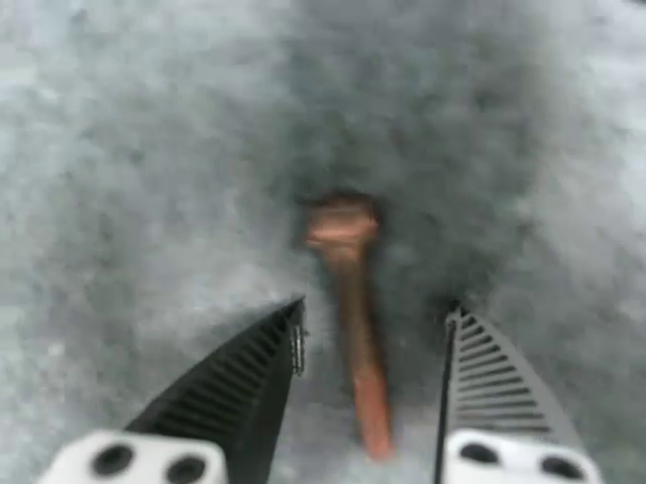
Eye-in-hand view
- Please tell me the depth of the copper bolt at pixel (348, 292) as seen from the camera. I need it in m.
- 0.118 metres
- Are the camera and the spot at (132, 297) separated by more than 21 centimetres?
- no
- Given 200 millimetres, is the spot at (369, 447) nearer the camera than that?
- yes
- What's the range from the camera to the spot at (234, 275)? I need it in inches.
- 5.0 inches
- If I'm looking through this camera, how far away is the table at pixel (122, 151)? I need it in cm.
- 12.2 centimetres
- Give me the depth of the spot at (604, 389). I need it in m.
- 0.119 metres
